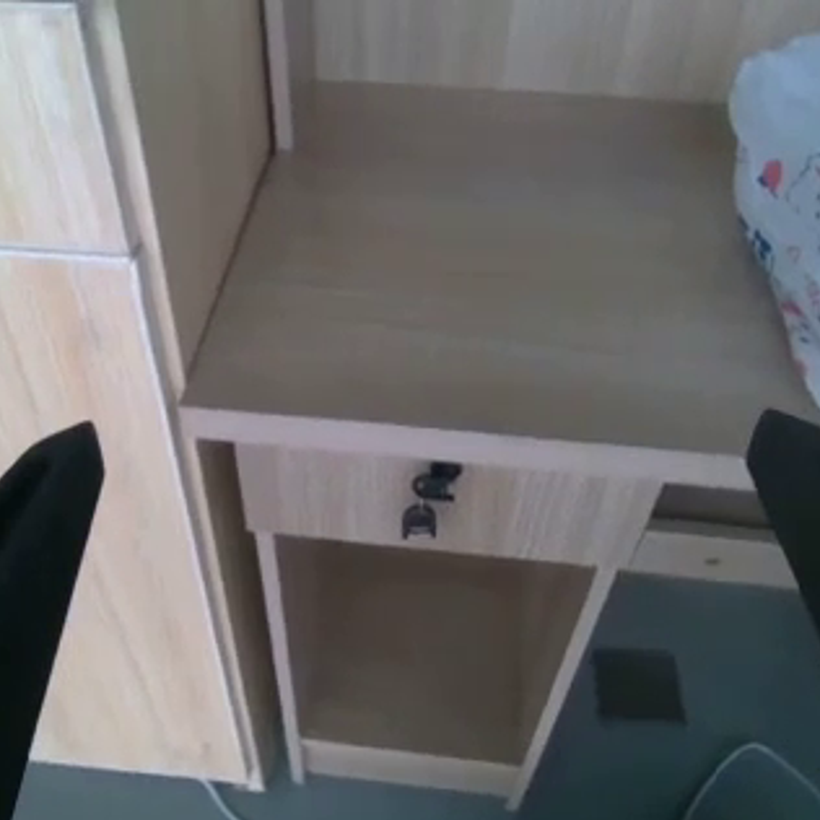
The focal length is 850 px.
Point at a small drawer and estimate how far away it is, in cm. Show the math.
Position in the image: (525, 515)
Endpoints: (241, 488), (639, 525)
Apparent size = sqrt((639 - 241)^2 + (525 - 488)^2) = 400 px
Actual size: about 28.7 cm
Depth = focal length * actual size / apparent size = 850 * 28.7 / 400 = 61.0 cm
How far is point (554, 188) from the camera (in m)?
0.703
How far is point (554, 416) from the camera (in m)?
0.543
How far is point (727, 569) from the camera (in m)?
0.624
